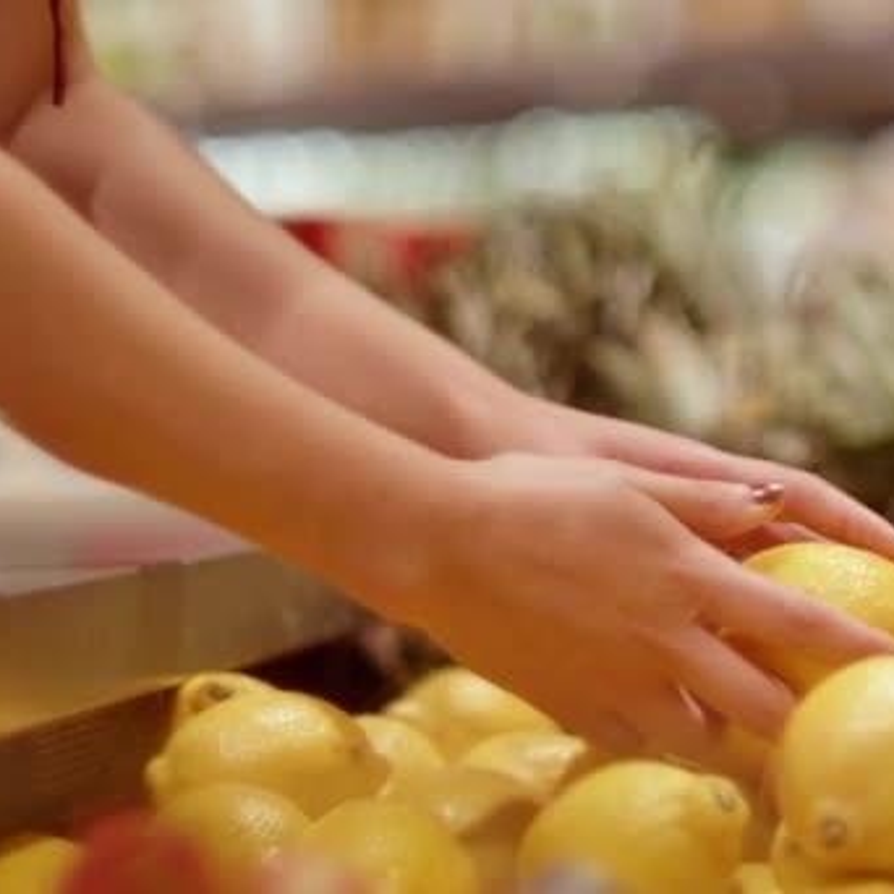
distance camera to the yellow lemon located at (270, 751): 113.5 centimetres
